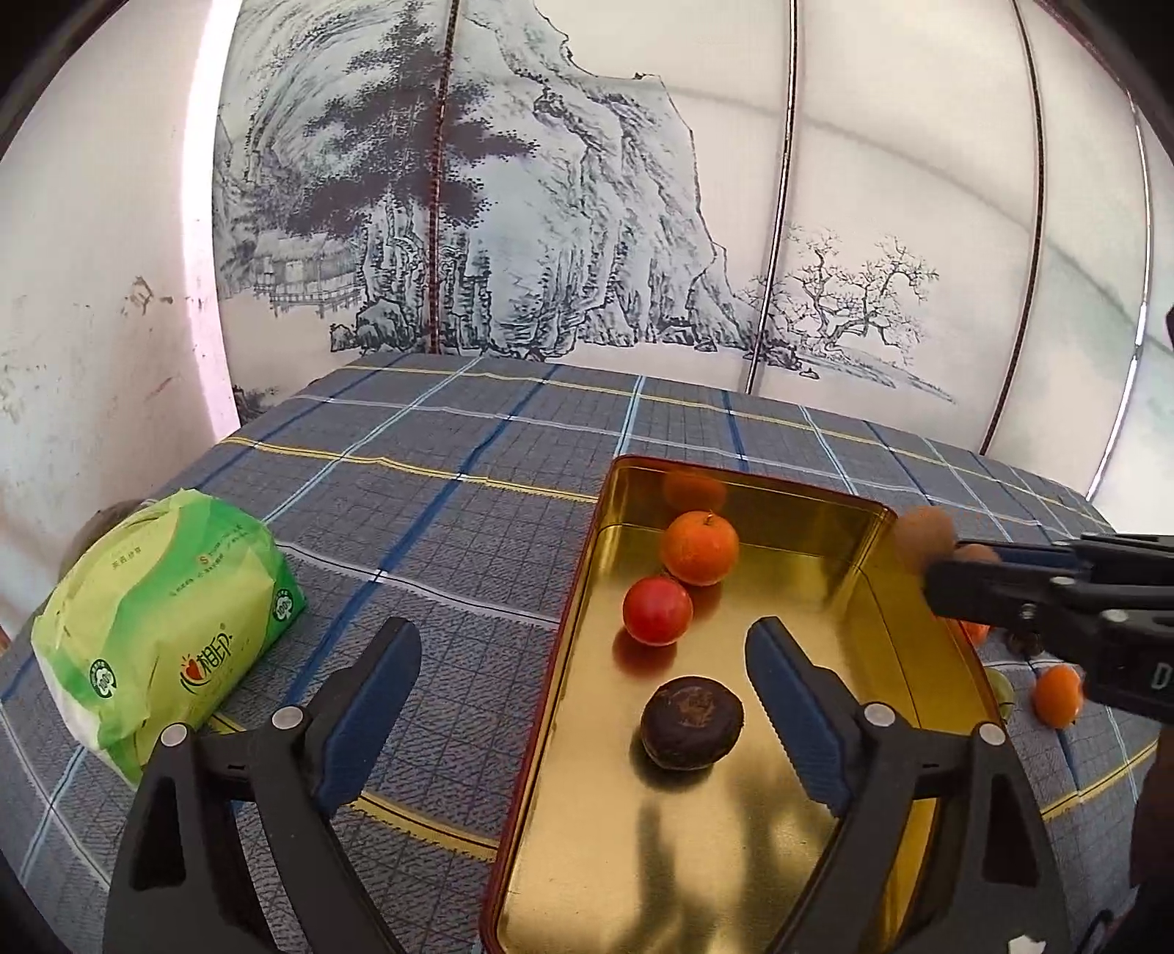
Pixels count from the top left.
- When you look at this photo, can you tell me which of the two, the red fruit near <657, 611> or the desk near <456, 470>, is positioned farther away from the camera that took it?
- the desk
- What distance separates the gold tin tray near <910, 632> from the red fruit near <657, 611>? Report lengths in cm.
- roughly 14.1 centimetres
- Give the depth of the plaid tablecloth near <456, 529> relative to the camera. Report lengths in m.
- roughly 0.258 metres
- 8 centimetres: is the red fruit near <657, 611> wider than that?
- no
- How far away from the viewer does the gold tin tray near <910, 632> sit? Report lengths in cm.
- roughly 18.3 centimetres
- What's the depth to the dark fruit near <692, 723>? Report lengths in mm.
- roughly 140 millimetres
